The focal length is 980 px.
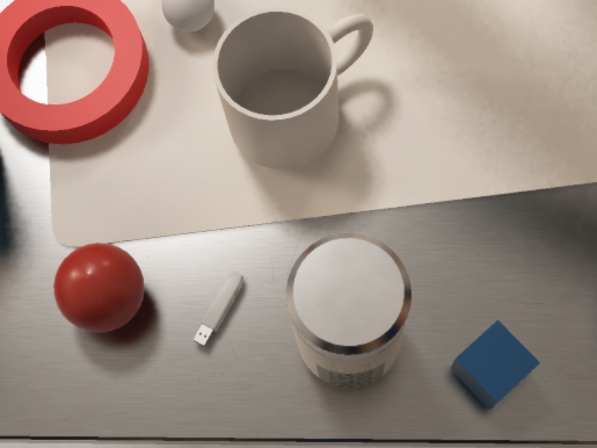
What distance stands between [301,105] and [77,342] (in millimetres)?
220

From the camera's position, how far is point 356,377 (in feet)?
1.891

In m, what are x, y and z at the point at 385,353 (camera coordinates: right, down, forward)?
(0.048, 0.071, 0.535)

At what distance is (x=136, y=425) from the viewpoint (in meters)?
0.617

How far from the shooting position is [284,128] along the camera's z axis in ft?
1.964

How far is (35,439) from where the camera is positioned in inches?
24.39

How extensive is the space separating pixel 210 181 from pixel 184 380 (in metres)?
0.135

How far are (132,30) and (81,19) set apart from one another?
0.165 ft

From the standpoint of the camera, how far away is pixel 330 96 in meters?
0.604

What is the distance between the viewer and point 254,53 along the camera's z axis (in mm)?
651

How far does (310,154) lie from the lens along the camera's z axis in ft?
2.140

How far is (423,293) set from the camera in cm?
63.4

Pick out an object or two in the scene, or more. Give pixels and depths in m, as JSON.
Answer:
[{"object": "ball", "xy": [99, 287], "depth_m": 0.589}, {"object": "mug", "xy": [284, 80], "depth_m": 0.680}, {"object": "plug", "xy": [219, 308], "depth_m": 0.627}]

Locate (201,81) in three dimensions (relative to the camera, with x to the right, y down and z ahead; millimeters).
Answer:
(-69, -100, 687)
